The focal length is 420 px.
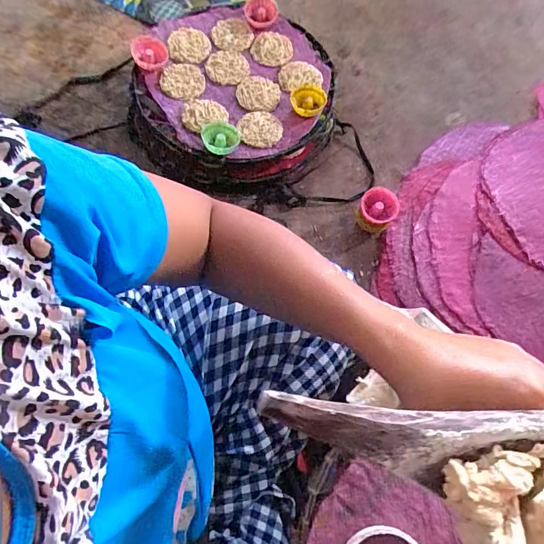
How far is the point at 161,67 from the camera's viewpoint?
0.729 m

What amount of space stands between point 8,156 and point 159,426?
0.636 feet

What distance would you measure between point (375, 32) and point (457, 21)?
19.9 cm

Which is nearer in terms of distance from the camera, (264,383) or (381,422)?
(381,422)

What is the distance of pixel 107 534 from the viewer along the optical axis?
0.827 ft

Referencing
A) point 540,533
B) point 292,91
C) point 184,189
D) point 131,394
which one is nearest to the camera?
point 540,533

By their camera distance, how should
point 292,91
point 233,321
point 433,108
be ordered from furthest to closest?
point 433,108
point 292,91
point 233,321

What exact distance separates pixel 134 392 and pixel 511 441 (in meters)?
0.219

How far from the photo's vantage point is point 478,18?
93.9 centimetres

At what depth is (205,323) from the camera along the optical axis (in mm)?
482

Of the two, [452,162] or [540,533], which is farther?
[452,162]

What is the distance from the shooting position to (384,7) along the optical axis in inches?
36.73

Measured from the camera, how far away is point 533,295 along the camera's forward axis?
698 millimetres

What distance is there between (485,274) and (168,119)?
60.0 centimetres

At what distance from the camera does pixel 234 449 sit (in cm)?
48.5

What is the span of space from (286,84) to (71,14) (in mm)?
452

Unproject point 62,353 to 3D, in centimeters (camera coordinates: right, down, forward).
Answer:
(-11.0, 4.3, 22.1)

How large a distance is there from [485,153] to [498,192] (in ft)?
0.323

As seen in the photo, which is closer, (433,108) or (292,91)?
(292,91)

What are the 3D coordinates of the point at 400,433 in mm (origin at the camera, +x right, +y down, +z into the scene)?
(62, 79, 204)

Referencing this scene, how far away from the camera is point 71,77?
0.791m

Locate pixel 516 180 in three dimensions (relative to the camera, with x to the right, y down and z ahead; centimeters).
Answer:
(45.1, -16.9, 77.3)

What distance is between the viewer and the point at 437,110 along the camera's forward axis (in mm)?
857
